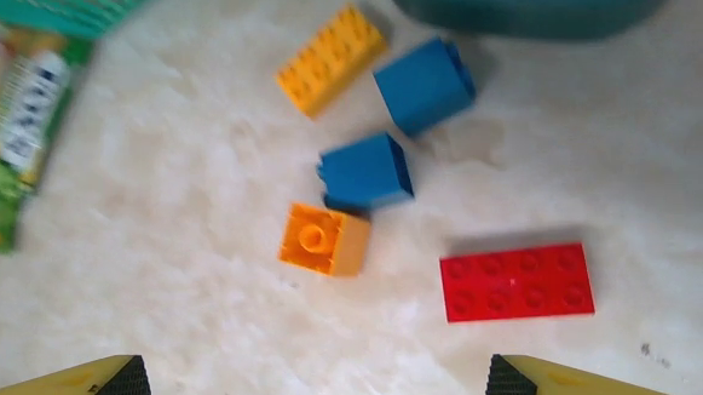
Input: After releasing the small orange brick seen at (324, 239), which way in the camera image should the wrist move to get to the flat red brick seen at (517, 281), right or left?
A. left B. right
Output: B
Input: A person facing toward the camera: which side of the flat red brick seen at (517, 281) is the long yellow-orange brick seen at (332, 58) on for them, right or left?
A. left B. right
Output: B
